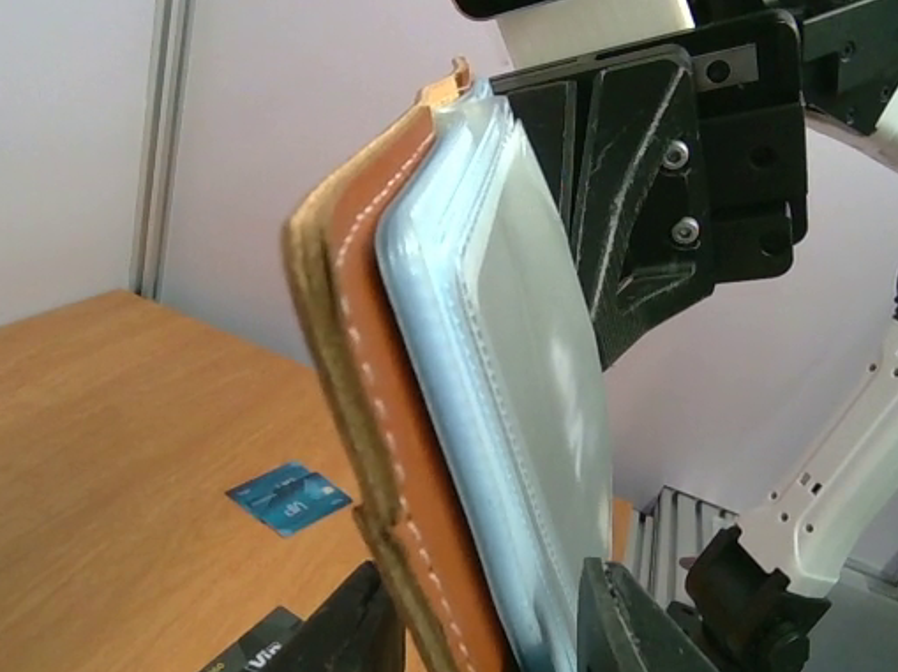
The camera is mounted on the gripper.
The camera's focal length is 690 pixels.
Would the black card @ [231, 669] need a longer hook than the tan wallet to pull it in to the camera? Yes
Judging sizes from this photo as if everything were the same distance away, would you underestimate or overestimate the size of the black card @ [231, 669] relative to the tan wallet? Underestimate
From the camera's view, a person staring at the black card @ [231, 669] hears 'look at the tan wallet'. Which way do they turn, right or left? Right
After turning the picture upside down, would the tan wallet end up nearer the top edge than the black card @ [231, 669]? No
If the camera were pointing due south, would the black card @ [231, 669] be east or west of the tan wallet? East
